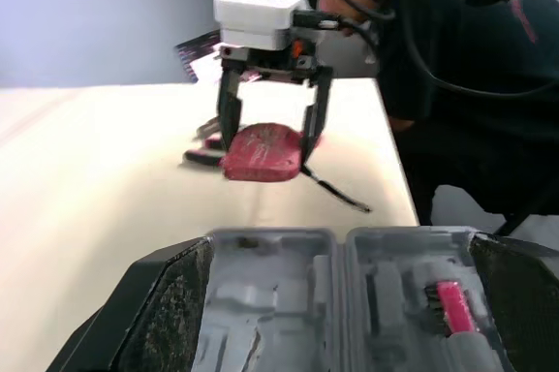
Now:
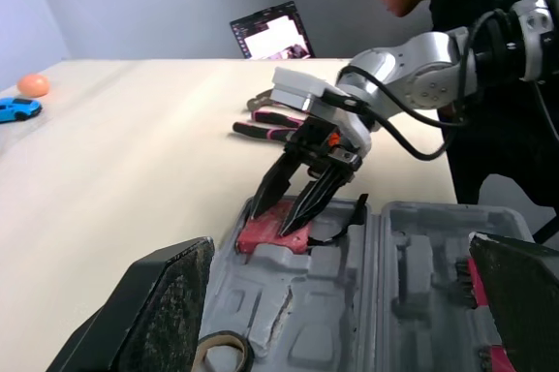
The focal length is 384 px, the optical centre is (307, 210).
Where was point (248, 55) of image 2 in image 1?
[195, 79]
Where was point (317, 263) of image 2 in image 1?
[284, 299]
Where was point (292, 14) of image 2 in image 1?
hidden
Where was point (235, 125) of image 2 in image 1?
[187, 153]
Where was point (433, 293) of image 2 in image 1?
[406, 322]
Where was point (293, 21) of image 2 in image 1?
hidden
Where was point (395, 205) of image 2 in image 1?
[359, 232]
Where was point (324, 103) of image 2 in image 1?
moved
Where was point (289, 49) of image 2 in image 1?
hidden
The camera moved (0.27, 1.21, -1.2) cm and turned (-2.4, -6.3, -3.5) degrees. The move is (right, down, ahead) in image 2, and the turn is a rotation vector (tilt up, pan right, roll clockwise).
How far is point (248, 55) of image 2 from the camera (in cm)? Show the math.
In image 1: (195, 79)
Lens distortion: small
With the camera's turn undone = (195, 79) rotated by (2.4, 6.3, 3.5) degrees = (247, 59)
Shift in y = 59 − 55 = 4 px, too small to triangulate
Depth ≈ 96.5 cm
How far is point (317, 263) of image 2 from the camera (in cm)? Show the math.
In image 1: (284, 299)
Lens distortion: small
With the camera's turn undone = (284, 299) rotated by (2.4, 6.3, 3.5) degrees = (321, 282)
Shift in y = 282 − 263 = 19 px
Pixels from centre = 282 − 210 = 72 px
Depth = (focal length × move down − pixels from centre × move ahead) / shift = (384 × 1.21 − 72 × (-1.2)) / 19 = (464.64 − (-86.4)) / 19 = 551.04 / 19 = 29.0 cm
